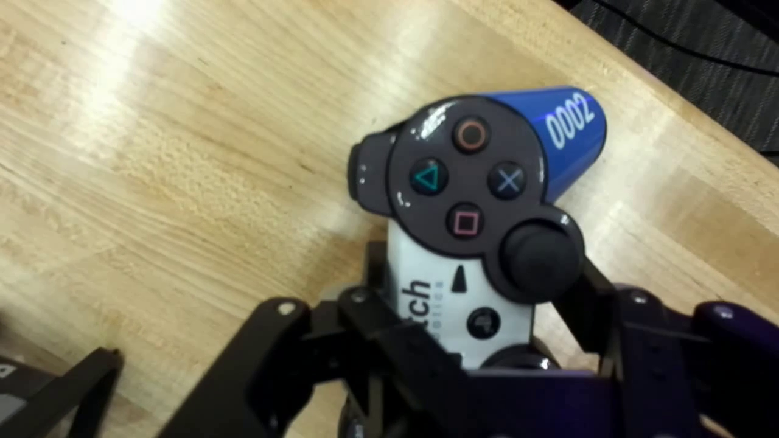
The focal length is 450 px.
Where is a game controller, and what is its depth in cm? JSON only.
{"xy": [464, 172], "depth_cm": 13.0}
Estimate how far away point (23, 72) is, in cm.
17.6
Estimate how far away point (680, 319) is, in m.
0.12
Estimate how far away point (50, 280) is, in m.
0.19
